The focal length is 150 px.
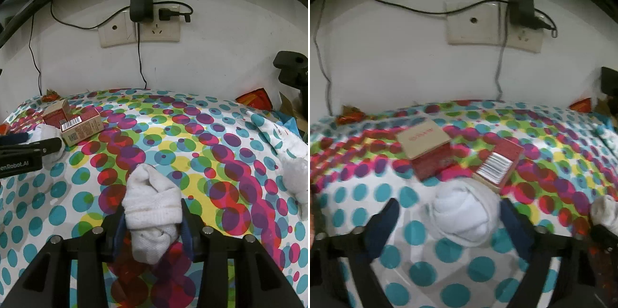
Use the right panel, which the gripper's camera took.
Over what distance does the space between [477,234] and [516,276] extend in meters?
0.061

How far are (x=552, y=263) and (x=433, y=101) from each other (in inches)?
12.15

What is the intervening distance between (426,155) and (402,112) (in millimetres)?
165

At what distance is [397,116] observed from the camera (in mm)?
243

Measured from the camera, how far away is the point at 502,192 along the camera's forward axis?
0.147m

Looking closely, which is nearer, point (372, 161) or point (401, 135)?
point (401, 135)

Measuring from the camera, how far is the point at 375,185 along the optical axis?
146mm

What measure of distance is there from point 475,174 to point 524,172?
73mm

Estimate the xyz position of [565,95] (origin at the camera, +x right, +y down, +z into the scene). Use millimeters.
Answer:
(246, -141, 269)

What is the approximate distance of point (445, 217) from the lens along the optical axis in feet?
0.324

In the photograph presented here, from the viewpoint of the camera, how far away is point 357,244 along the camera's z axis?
0.156 feet

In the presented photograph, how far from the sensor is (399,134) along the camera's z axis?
0.143 metres

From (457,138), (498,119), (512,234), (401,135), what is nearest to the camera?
(512,234)

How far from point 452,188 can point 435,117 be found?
166 millimetres

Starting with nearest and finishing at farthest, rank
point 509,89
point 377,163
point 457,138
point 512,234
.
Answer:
point 512,234
point 377,163
point 457,138
point 509,89

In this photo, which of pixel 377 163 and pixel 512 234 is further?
pixel 377 163

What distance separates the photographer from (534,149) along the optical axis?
0.191 m

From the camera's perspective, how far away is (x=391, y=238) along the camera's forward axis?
0.357 ft

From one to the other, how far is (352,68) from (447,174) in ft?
0.872

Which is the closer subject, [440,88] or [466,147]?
[466,147]

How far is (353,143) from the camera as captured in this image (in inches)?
7.72

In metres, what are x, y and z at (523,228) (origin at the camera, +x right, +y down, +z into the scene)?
(0.035, 0.041, 0.070)

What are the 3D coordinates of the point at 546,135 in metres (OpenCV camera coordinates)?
(0.137, -0.032, 0.214)
